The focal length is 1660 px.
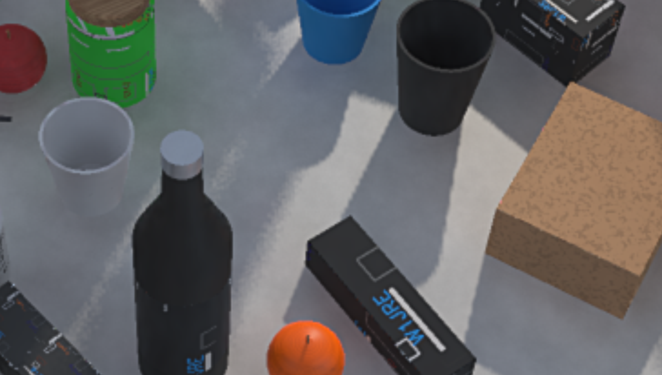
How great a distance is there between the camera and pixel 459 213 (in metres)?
1.497

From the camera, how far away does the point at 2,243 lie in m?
1.373

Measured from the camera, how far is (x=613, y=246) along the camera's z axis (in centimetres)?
140.2

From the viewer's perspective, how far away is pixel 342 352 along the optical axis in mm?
1362

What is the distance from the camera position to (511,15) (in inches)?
62.38

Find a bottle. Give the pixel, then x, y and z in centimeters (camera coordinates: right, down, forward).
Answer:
[182, 277], at (-10.9, 6.6, 121.9)

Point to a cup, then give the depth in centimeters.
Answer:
(441, 46), 153.9 centimeters

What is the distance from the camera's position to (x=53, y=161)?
1397 mm
